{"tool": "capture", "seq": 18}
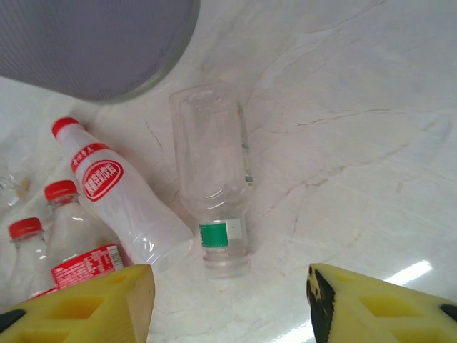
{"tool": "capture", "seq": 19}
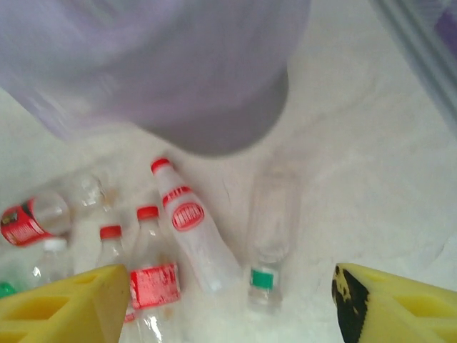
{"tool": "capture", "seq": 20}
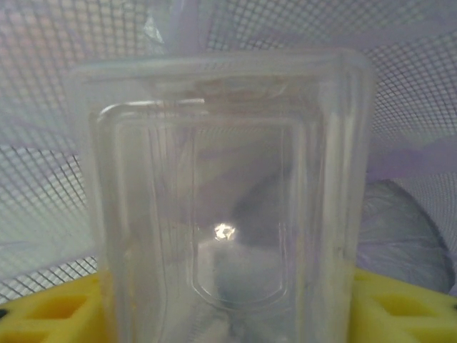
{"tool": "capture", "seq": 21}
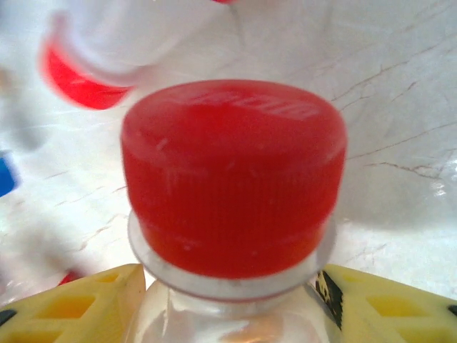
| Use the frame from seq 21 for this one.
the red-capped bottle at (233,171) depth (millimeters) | 64 |
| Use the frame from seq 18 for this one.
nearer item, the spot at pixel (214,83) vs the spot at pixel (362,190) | spot at pixel (362,190) |
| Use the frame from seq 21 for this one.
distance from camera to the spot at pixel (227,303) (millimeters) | 68 |
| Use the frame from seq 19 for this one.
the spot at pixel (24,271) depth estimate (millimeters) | 470 |
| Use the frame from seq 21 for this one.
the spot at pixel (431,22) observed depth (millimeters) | 73 |
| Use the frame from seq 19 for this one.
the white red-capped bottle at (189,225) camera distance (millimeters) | 351 |
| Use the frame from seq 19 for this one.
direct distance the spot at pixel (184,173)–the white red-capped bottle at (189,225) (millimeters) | 99 |
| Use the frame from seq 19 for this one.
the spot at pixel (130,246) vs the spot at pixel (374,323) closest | spot at pixel (374,323) |
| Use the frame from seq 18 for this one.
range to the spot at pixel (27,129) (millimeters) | 358 |
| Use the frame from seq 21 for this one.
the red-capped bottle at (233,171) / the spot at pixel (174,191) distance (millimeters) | 14 |
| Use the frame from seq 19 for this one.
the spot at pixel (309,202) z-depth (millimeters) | 368 |
